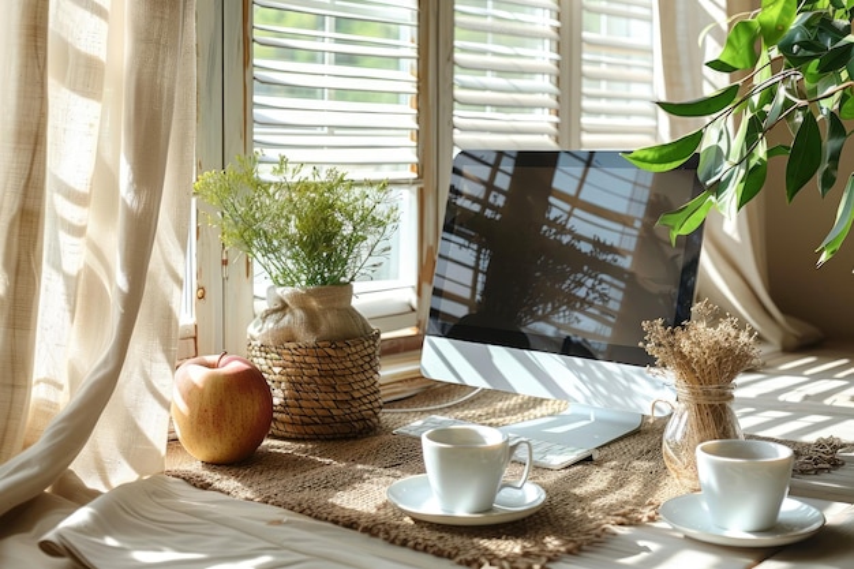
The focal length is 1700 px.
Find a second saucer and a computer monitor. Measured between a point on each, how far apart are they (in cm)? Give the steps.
Second saucer: at (430, 509), depth ~ 186.0 cm
Computer monitor: at (561, 284), depth ~ 226.7 cm
Gap in the image plane ~ 30.3 cm
Depth gap = 226.7 - 186.0 = 40.7 cm
Distance = sqrt(gap in the image plane**2 + depth gap**2) = sqrt(30.3**2 + 40.7**2) = 50.7 cm
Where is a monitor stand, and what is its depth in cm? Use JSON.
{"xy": [579, 426], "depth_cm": 229.6}
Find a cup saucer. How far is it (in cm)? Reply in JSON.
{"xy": [708, 532], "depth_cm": 177.1}
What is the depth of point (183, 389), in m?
2.128
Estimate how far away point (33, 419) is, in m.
2.073
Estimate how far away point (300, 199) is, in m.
2.242
